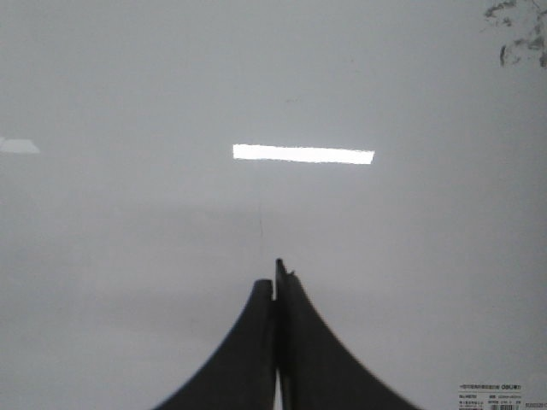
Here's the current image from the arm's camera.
How should I move — left/right, up/down — so the gripper aims at the small printed label located at (500, 398) in cm? Answer in JSON. Use signs: + is left and down.
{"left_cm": -16.1, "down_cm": 17.4}

In the direction the gripper is pointing, how far off is the small printed label located at (500, 398) in cm? Answer in JSON.
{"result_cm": 13.8}

